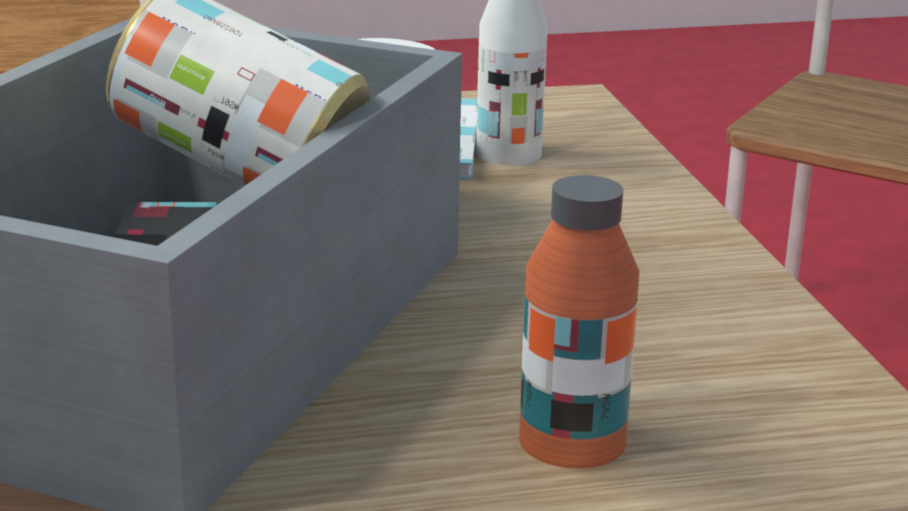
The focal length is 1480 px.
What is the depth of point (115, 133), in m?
0.846
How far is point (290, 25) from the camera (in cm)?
437.9
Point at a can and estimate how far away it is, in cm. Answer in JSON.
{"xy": [225, 86], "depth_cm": 69.3}
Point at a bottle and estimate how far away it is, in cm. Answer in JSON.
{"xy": [579, 329], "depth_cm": 62.5}
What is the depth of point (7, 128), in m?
0.753
